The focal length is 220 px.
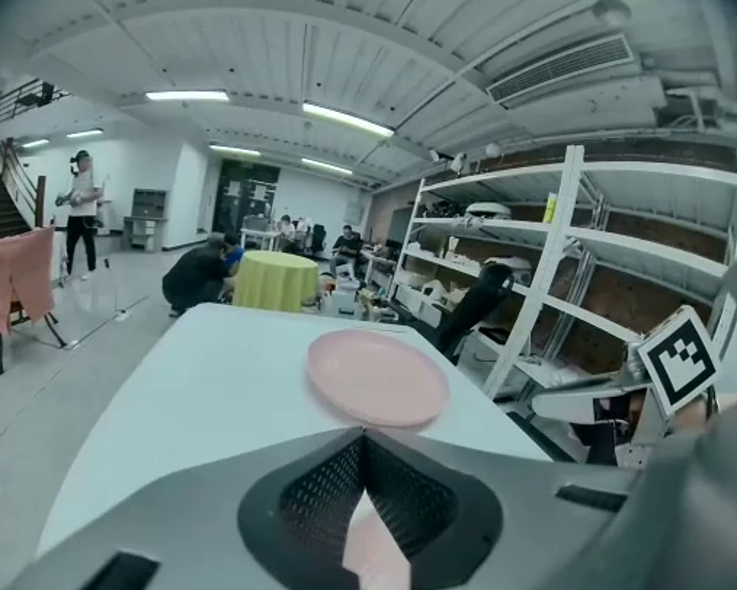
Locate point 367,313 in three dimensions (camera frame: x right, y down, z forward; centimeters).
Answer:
(-1.8, 22.1, 267.3)

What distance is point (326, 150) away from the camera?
4738 millimetres

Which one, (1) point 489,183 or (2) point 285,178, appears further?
(2) point 285,178

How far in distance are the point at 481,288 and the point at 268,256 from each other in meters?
1.54

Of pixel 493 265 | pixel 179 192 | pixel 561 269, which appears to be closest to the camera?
pixel 493 265

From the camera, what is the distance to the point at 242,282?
59.04 inches

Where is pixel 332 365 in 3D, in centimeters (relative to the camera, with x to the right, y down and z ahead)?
(-6.5, 12.6, 37.6)

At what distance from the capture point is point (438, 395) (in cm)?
33.7

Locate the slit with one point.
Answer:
(378, 583)

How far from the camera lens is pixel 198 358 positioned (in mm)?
292

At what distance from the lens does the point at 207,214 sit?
5.38m

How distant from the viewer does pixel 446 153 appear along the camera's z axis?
134.86 inches

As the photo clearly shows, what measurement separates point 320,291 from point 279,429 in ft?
8.50

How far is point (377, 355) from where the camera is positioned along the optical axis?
0.45m

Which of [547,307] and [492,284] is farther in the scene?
[547,307]

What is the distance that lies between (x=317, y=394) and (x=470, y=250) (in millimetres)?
2770

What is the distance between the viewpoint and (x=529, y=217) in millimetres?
1847

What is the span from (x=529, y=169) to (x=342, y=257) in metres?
3.45
